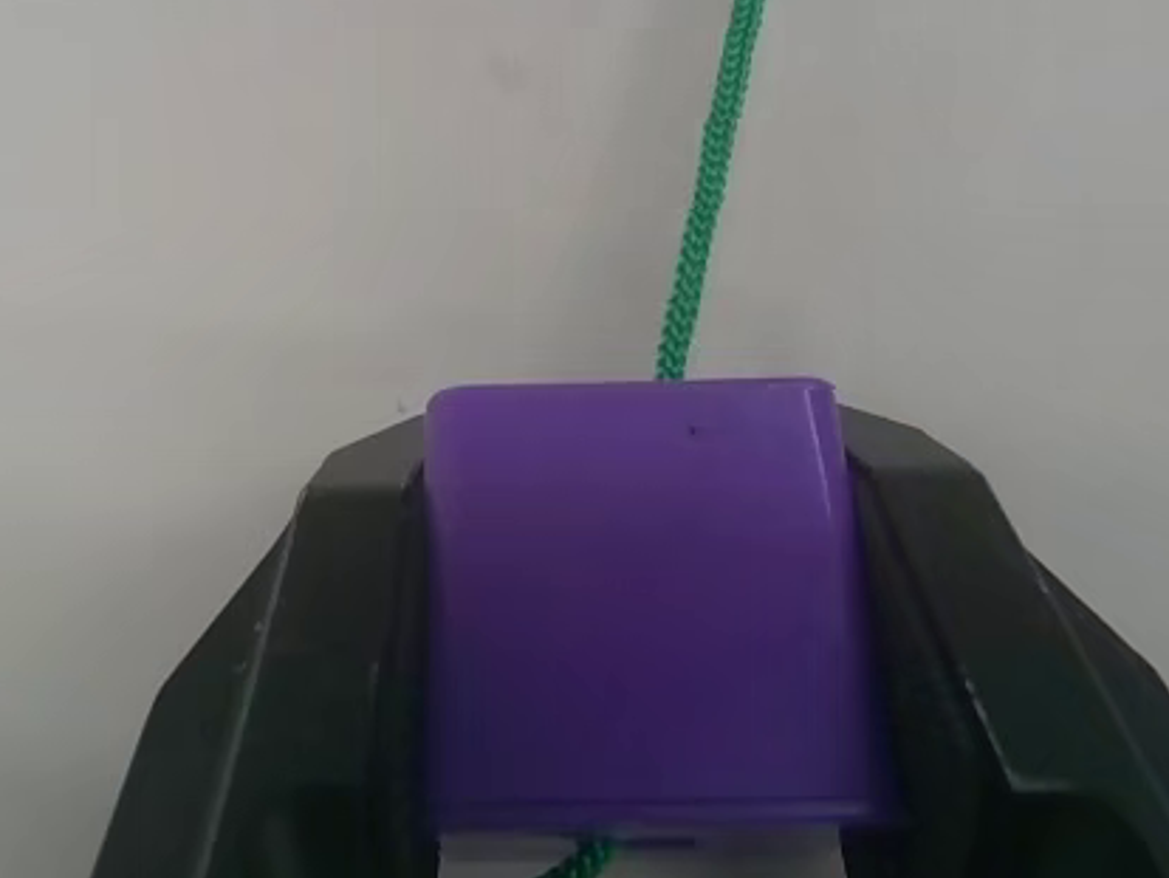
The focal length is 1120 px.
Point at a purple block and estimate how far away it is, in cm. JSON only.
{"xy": [656, 633], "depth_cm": 7.2}
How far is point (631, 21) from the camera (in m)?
0.117
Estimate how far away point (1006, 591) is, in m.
0.066
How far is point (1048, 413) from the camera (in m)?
0.099
